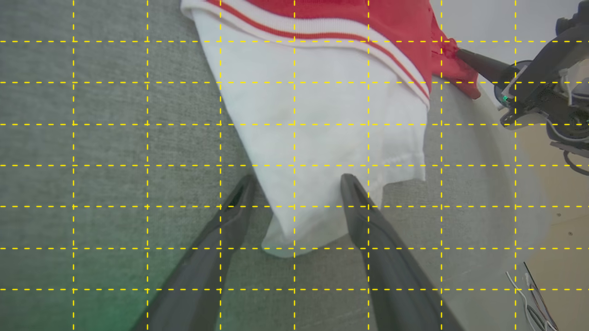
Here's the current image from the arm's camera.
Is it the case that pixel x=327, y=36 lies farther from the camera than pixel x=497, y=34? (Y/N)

N

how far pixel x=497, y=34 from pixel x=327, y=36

91.2 centimeters

